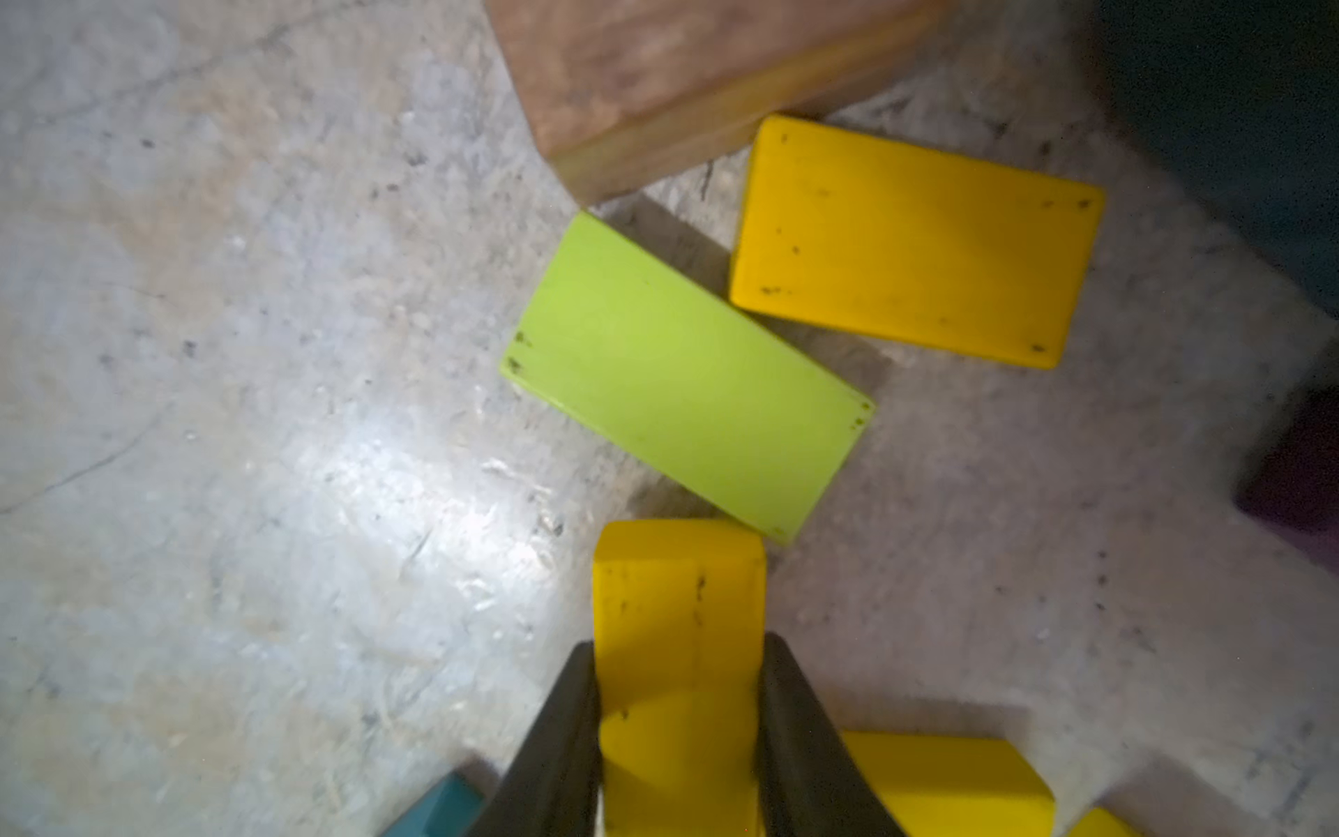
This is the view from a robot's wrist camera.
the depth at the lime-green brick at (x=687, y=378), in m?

Around 0.080 m.

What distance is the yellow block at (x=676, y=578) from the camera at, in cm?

Looks like 7.8 cm.

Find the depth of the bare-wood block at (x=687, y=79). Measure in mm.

Around 61 mm.

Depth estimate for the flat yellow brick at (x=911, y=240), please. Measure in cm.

7.9 cm or so.

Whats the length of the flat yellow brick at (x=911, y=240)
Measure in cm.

Maybe 6.0 cm.

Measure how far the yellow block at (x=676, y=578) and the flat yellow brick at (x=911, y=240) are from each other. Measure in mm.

I'd say 66 mm.

